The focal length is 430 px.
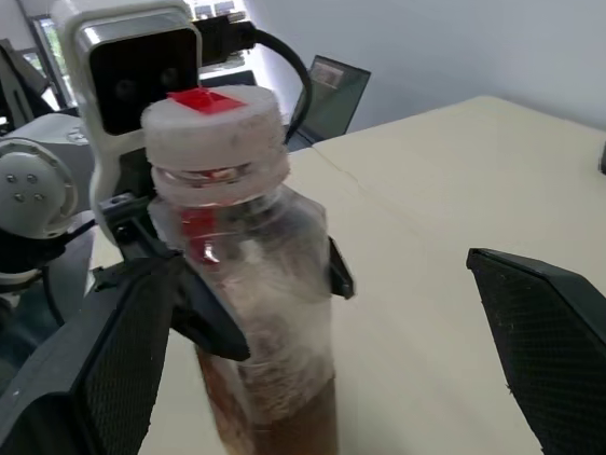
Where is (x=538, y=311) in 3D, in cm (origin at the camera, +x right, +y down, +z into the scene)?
(4.2, 1.5, 7.8)

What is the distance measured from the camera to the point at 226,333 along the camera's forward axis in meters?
0.126

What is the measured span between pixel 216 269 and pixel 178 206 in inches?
0.87

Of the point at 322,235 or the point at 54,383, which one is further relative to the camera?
the point at 322,235

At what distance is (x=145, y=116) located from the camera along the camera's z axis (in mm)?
122

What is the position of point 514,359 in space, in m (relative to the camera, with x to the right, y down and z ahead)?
(0.042, 0.026, 0.086)

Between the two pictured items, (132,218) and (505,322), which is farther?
(132,218)

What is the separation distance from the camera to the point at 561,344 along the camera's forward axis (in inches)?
2.83

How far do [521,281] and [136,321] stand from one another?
0.072m

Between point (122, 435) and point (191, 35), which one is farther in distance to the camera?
point (191, 35)

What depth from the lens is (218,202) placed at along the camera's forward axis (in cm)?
12.0

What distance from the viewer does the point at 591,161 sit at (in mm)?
556

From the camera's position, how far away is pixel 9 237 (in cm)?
26.1

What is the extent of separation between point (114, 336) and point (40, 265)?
0.273 metres

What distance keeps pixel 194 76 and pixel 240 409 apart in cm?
13.2

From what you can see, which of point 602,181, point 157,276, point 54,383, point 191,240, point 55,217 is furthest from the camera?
point 602,181

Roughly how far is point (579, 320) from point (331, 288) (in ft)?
0.350

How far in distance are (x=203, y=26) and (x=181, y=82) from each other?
0.092 feet

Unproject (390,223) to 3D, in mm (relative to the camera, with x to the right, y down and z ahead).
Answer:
(101, -4, 499)

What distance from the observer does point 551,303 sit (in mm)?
74

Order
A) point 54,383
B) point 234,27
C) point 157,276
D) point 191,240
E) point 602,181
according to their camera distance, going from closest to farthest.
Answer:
point 54,383 < point 157,276 < point 191,240 < point 234,27 < point 602,181

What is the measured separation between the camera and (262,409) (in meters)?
0.166

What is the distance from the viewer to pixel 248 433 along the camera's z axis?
17.5cm
